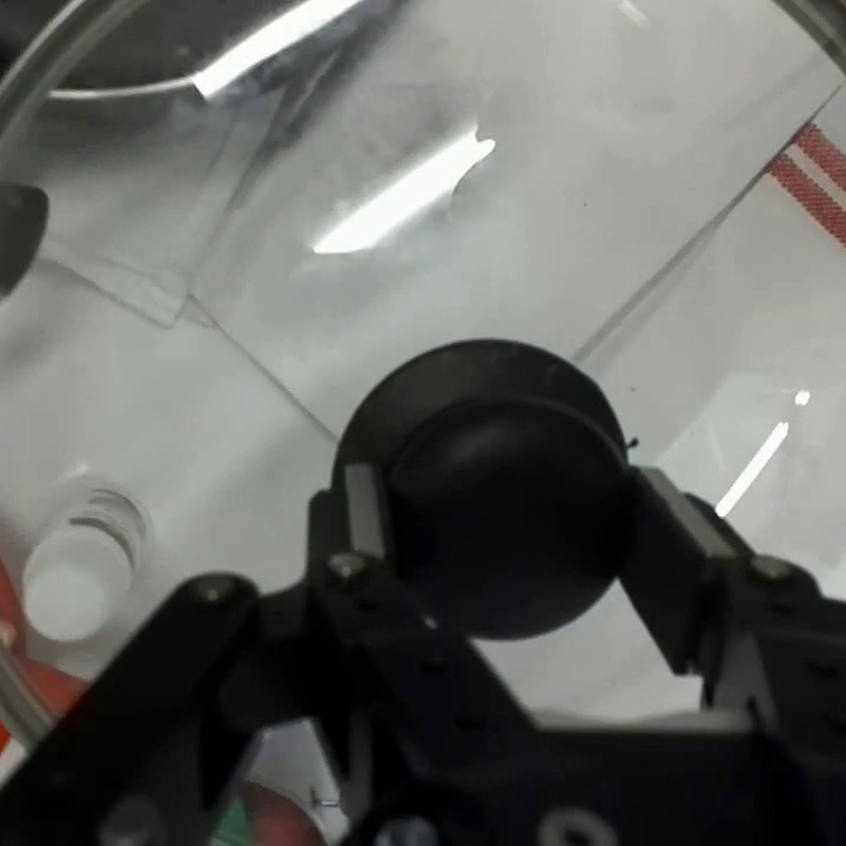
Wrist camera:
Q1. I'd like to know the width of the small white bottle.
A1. ~3.7 cm

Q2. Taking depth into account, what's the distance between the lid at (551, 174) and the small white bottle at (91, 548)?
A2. ~22.5 cm

